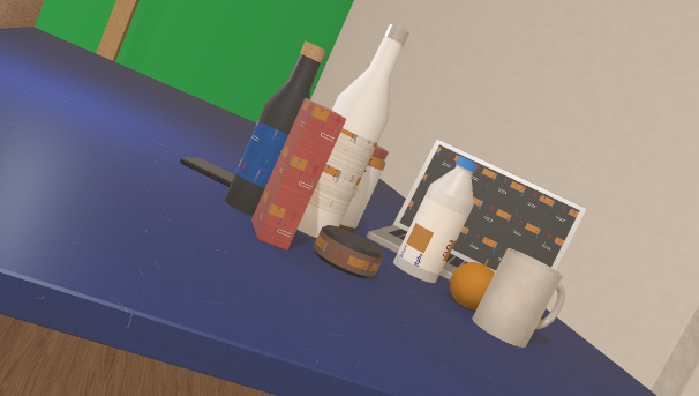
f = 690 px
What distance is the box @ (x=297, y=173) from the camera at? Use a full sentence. The distance from the camera to the box @ (x=297, y=173) is 78.3 centimetres.
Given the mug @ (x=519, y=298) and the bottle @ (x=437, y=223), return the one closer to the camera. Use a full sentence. Looking at the mug @ (x=519, y=298) and the bottle @ (x=437, y=223), the camera sits closer to the mug.
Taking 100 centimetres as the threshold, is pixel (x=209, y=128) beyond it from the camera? Yes
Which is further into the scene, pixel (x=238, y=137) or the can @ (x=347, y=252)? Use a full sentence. Between pixel (x=238, y=137) and the can @ (x=347, y=252), the one lying at greater depth is pixel (x=238, y=137).
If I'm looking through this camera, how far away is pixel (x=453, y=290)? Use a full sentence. Relative to the camera, pixel (x=453, y=290) sits at a depth of 92.5 centimetres.
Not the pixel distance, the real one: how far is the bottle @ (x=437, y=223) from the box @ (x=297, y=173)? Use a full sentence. A string stretched from the bottle @ (x=437, y=223) to the box @ (x=297, y=173) would measure 27.2 centimetres.
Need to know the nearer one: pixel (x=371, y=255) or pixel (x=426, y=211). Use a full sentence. The nearer to the camera, of pixel (x=371, y=255) and pixel (x=426, y=211), is pixel (x=371, y=255).
